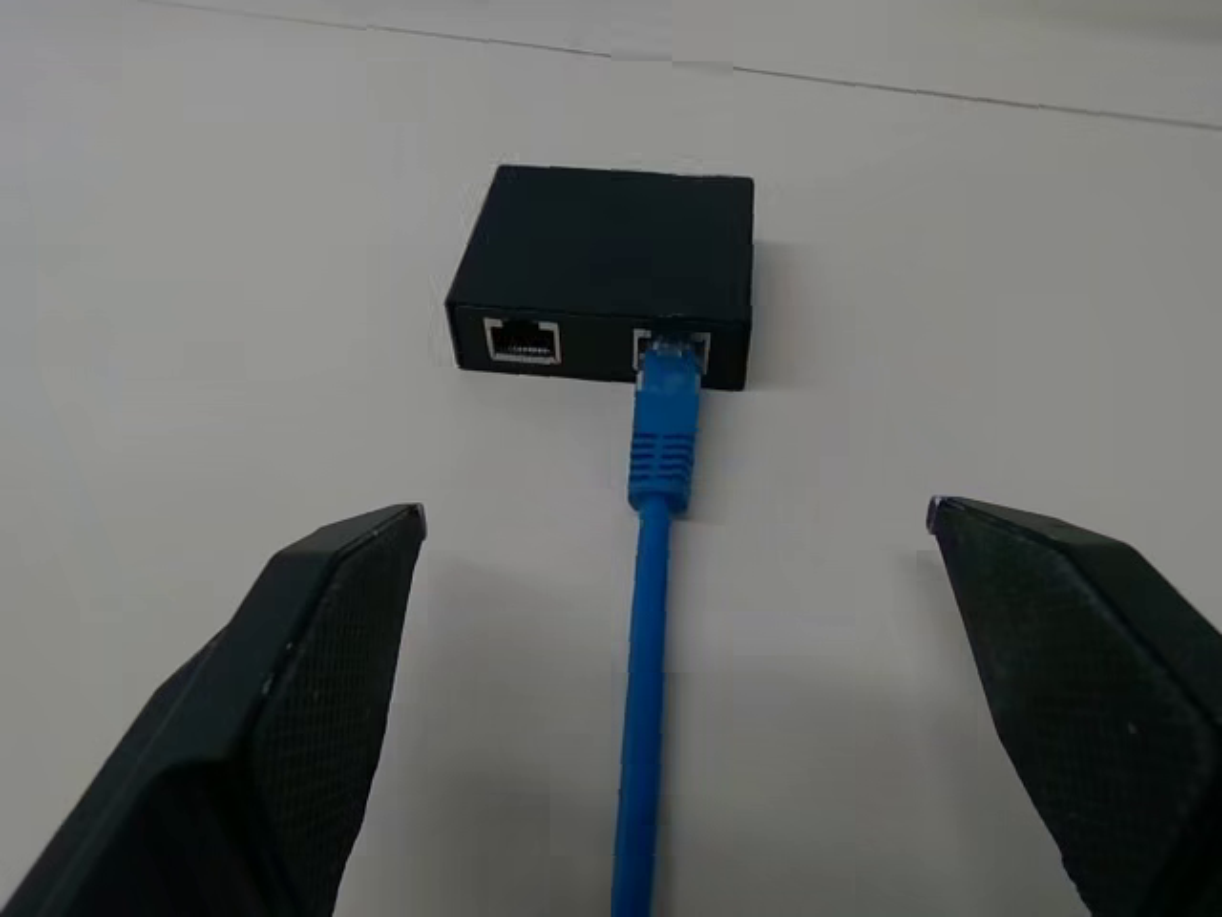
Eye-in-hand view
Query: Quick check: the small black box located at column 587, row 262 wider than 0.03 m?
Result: yes
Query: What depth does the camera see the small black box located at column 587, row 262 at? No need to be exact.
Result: 6 in from the camera.
